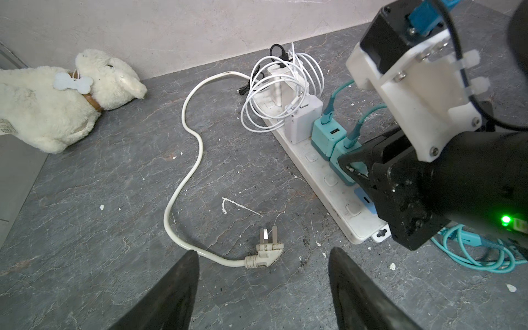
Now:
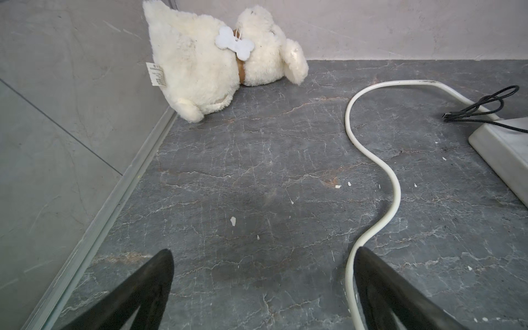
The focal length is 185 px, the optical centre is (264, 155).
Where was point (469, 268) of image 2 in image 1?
[238, 172]
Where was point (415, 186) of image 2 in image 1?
[219, 140]
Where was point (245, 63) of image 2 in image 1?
[91, 94]
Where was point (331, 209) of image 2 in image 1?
[168, 172]
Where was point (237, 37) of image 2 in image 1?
[75, 77]
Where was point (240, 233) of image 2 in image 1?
[107, 212]
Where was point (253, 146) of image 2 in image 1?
[116, 153]
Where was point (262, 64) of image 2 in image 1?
[108, 91]
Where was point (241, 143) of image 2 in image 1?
[107, 155]
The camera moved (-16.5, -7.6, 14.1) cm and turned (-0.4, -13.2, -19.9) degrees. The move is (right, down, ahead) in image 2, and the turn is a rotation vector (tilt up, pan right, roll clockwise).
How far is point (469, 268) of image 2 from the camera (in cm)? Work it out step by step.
Same point in image 1: (238, 172)
Lens distortion: small, but non-square pixels can throw off triangulation
Depth ≈ 16.6 cm
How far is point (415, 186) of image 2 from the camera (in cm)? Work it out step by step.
Same point in image 1: (219, 140)
Lens distortion: small
Corrected for the turn = (219, 140) rotated by (0.4, 13.2, 19.9) degrees = (269, 132)
Parallax in x = 269 - 415 = -146 px
Pixels from centre = 269 - 264 = 5 px
Depth = (focal length * move right - pixels from centre * move ahead) / parallax = (185 * (-16.5) - 5 * 14.1) / (-146) = (-3052.5 - 70.5) / (-146) = -3123 / (-146) = 21.4 cm
